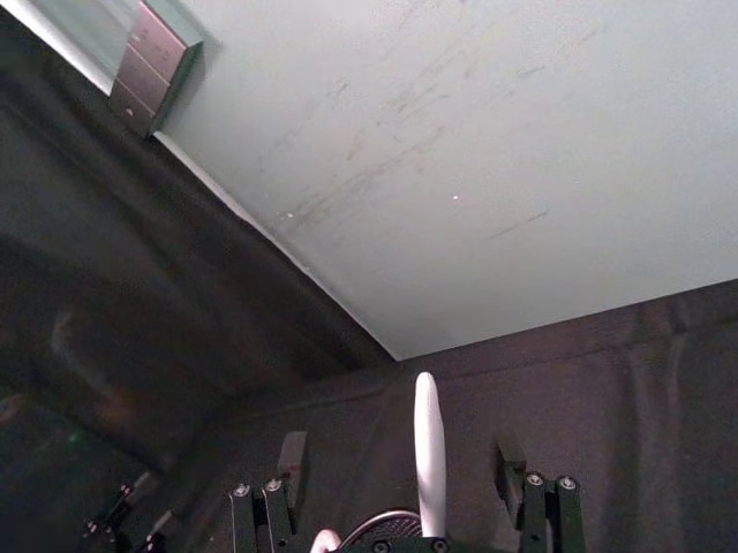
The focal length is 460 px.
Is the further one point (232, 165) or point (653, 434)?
point (232, 165)

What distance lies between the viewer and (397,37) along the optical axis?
59.4 centimetres

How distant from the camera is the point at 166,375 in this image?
923 mm

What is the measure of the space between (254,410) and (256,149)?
468 millimetres

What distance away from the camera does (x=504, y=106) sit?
0.598 meters

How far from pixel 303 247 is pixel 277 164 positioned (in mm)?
200

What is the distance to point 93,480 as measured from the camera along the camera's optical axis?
826 mm

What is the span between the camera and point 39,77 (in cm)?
83.3

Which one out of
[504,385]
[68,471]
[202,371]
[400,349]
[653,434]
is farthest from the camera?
[400,349]

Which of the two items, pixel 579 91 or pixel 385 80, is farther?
pixel 385 80

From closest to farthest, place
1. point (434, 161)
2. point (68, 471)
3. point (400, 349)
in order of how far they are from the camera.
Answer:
point (434, 161) < point (68, 471) < point (400, 349)

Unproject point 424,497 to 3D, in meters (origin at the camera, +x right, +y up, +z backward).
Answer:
(0.021, -0.082, -0.167)

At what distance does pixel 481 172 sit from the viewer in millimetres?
678

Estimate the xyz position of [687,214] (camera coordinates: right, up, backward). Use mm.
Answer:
(424, 83, -597)

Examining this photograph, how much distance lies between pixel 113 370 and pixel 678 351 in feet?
3.005

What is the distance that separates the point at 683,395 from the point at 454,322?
658 mm

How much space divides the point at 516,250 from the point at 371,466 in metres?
0.451

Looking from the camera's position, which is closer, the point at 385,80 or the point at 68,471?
the point at 385,80

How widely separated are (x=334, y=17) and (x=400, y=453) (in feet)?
1.816

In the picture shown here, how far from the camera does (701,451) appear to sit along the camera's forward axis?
246mm

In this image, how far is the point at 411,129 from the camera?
2.224 feet

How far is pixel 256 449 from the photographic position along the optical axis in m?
0.655

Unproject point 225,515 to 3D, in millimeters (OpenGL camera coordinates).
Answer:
(-183, -305, -576)
